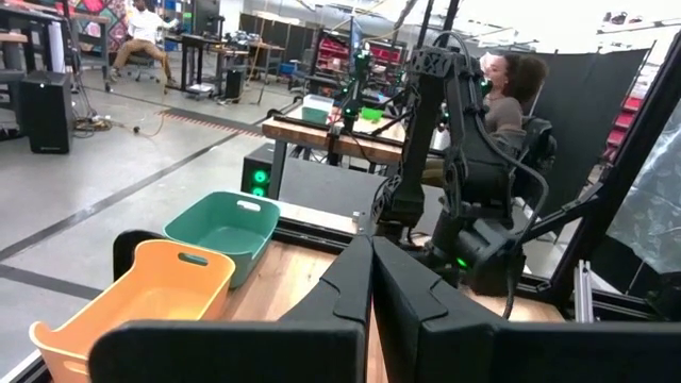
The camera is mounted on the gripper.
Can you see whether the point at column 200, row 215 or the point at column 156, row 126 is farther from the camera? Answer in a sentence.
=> The point at column 156, row 126, it's more distant.
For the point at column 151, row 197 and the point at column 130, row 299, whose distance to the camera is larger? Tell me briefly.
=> The point at column 151, row 197, by depth.
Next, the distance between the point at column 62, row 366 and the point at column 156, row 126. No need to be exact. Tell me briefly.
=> 4.09 m
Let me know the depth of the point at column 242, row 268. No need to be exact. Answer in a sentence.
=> The point at column 242, row 268 sits about 0.53 m away.
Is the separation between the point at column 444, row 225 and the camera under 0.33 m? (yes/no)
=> no
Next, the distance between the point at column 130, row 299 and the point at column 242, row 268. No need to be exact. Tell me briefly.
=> Somewhere around 0.15 m.
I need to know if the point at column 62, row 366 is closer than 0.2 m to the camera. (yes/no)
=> no
